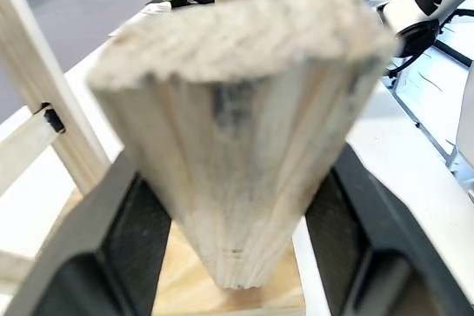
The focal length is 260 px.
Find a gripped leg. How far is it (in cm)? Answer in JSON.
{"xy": [235, 117], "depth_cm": 5.1}
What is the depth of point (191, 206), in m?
0.069
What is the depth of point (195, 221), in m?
0.075
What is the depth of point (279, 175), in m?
0.061
